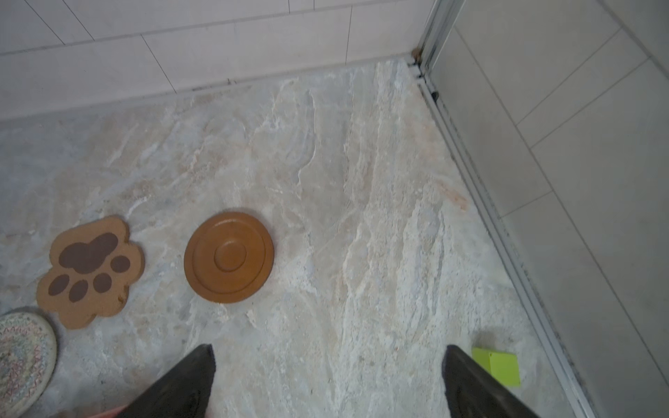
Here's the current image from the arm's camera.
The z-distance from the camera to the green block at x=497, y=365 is two hundred forty-nine millimetres.
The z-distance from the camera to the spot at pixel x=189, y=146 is three hundred fifty-nine millimetres.
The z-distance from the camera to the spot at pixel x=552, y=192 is three hundred two millimetres.
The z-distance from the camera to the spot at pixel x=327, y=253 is three hundred thirteen millimetres.
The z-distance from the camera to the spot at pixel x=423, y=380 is two hundred sixty-nine millimetres.
